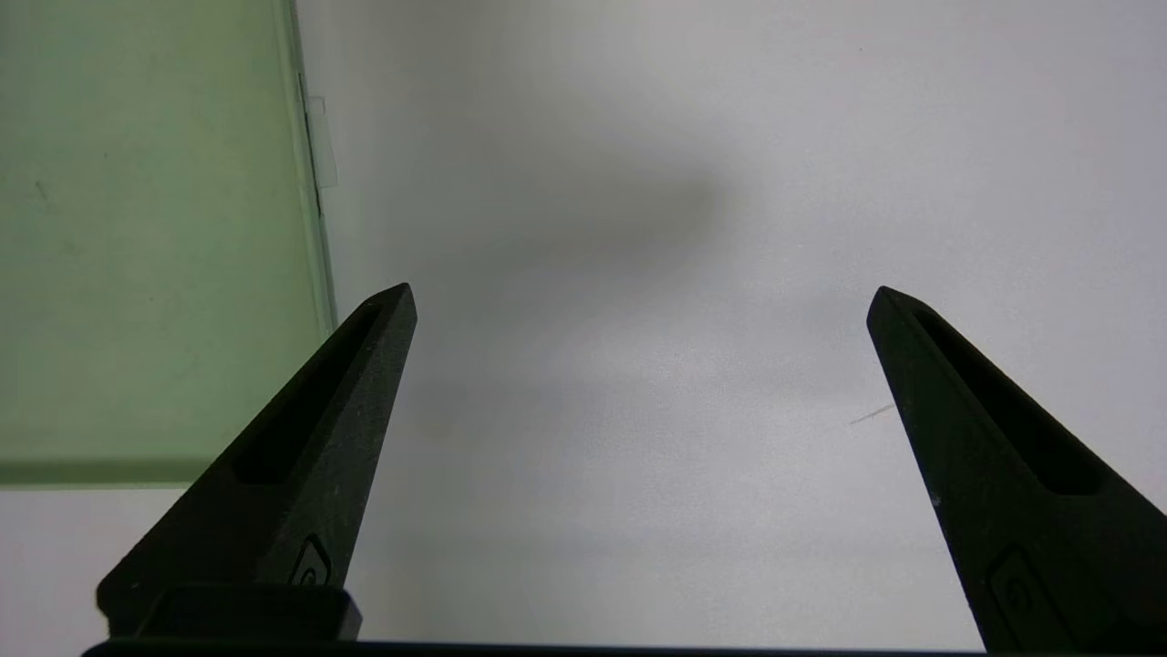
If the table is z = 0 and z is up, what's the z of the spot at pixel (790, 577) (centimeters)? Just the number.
0.0
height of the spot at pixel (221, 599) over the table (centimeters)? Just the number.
16.7
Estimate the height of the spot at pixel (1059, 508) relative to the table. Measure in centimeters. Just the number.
14.9
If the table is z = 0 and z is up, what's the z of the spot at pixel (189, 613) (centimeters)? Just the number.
16.8
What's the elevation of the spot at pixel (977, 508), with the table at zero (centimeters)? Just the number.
13.7
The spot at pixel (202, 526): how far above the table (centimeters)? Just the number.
15.8
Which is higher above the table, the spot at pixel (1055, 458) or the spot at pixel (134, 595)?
spot at pixel (134, 595)
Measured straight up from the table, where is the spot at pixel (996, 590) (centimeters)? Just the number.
14.3
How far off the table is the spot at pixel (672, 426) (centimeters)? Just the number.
0.0
